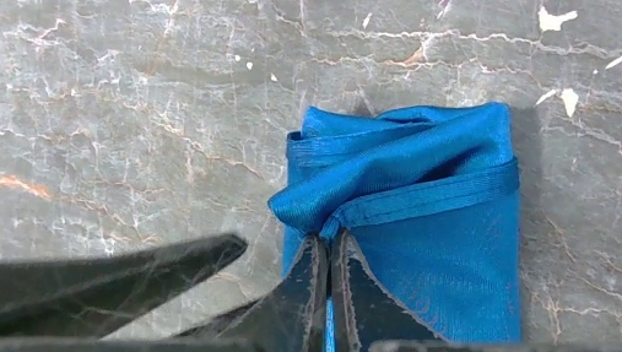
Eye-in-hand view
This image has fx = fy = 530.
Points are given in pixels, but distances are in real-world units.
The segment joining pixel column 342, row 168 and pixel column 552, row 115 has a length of 2.7 inches.
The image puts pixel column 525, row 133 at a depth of 6.5 inches.
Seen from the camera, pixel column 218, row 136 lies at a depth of 9.2 inches.
